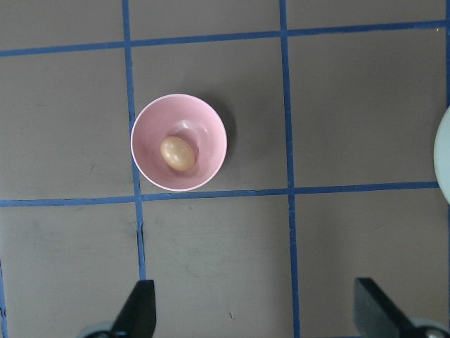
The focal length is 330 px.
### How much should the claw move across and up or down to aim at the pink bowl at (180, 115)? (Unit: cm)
8.2 cm left / 10.3 cm up.

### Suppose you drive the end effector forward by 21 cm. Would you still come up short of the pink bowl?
Yes.

